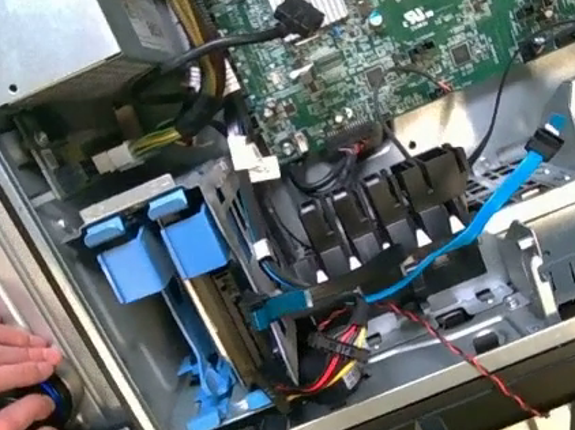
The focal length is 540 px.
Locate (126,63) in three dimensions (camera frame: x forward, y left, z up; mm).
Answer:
(240, 71, 67)

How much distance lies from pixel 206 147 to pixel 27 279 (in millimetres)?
193

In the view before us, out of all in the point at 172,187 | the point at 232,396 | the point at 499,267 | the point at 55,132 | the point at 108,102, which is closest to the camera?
the point at 172,187

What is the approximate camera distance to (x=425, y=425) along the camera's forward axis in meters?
0.122

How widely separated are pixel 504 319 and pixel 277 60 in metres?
0.215

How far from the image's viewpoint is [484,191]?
34.5cm

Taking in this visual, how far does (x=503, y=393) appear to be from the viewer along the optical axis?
0.243 meters

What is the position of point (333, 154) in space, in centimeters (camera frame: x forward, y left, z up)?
(37.3, -3.2, 4.2)

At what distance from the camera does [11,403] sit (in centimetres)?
39.4

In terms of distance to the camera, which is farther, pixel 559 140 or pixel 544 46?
pixel 544 46

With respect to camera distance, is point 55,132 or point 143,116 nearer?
point 55,132

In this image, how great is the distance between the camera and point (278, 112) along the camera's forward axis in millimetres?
365

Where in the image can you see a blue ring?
[49, 392]

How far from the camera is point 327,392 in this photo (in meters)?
0.275

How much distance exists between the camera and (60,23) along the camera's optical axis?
21.3 centimetres

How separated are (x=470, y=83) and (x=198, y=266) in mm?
231

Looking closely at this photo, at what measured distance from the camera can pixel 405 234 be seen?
0.303 m

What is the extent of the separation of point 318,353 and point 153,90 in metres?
0.185
